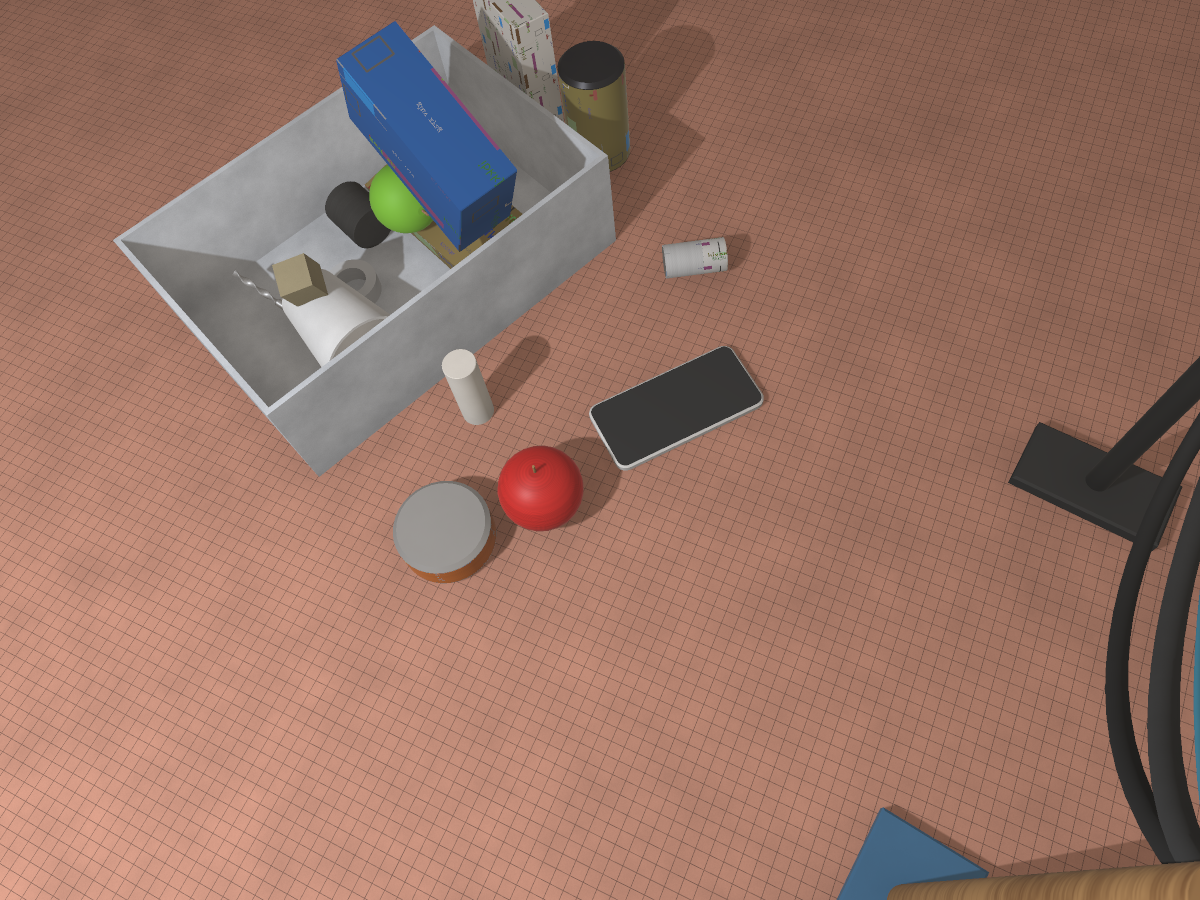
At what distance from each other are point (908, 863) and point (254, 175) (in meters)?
0.829

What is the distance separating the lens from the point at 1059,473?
30.53 inches

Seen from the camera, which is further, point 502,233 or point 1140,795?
point 502,233

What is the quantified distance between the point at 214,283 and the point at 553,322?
0.358 m

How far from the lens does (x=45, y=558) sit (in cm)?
83.1

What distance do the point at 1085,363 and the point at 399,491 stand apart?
25.18 inches

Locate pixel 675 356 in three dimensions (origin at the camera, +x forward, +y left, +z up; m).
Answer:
(0.874, -0.072, 0.090)

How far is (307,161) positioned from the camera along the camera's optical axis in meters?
0.925

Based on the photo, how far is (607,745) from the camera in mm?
720

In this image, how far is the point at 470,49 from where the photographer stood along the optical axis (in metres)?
1.085

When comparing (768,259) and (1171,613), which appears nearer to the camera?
(1171,613)

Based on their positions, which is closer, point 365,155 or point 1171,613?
point 1171,613

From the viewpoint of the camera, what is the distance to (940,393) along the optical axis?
83.5cm

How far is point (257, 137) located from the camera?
104.8cm

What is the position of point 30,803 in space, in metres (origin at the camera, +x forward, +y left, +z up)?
(0.735, 0.459, -0.285)

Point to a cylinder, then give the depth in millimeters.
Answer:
[468,386], 796 millimeters

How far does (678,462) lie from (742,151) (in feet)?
1.238

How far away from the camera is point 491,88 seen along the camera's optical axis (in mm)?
915
